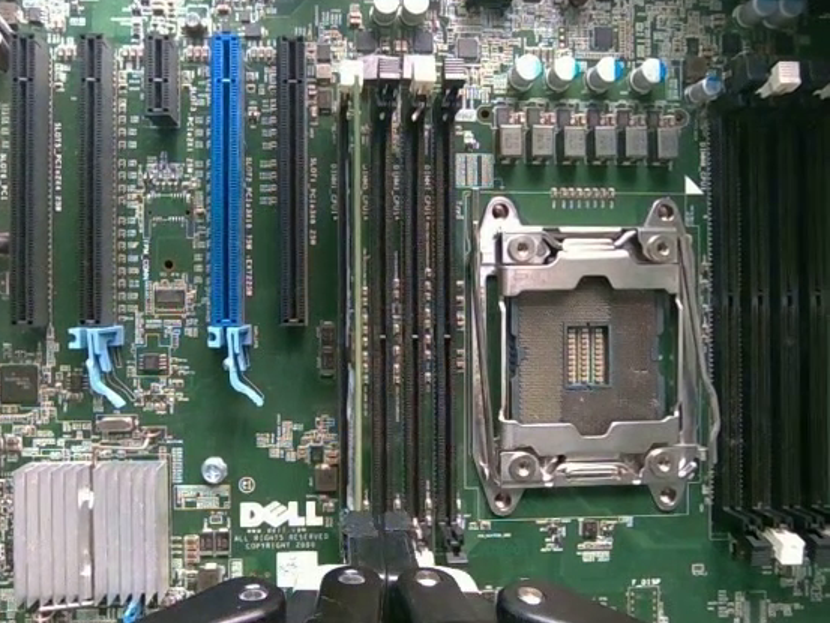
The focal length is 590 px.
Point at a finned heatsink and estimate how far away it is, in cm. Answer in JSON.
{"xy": [90, 532], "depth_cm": 18.1}
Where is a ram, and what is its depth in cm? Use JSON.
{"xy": [348, 299], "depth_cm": 19.0}
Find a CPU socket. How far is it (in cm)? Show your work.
Pixel: (589, 337)
Edges: (584, 227), (589, 485)
Size in the image = √((589 - 584)² + (485 - 227)²) = 258 px
Physical size ≈ 8.4 cm
Depth = focal length · physical size / size in the image = 590 · 8.4 / 258 = 19.2 cm
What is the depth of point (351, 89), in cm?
17.5
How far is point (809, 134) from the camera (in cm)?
19.6
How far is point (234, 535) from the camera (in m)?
0.19
